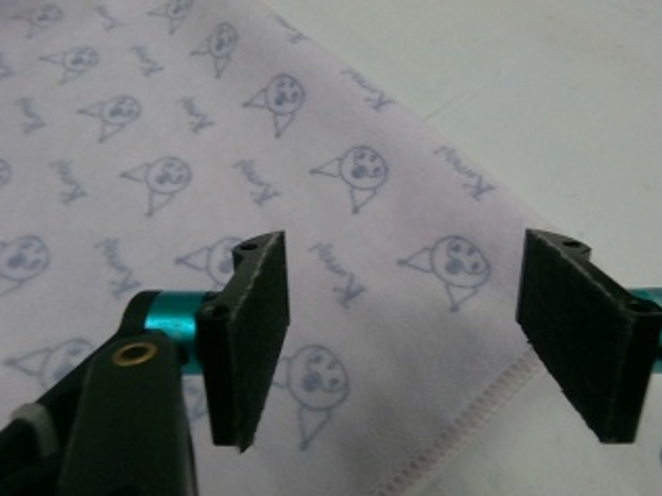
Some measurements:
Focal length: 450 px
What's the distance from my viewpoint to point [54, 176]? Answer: 195 mm.
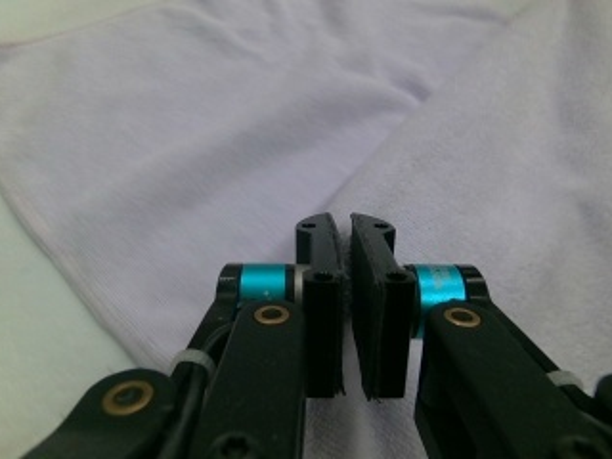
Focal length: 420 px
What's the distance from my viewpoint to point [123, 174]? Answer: 194 mm.
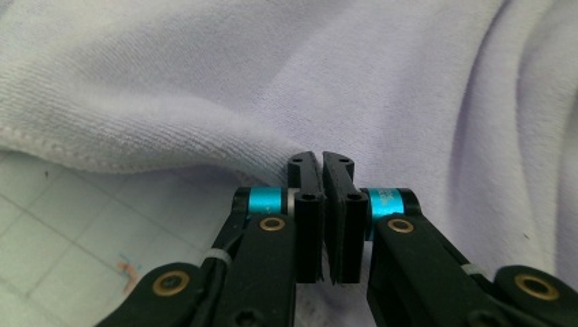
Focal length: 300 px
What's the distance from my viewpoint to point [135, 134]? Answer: 89 mm.
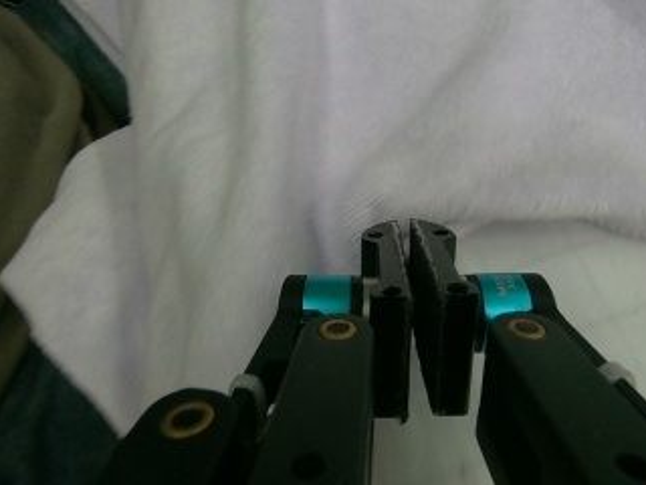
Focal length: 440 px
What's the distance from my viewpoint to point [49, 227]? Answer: 204 mm.
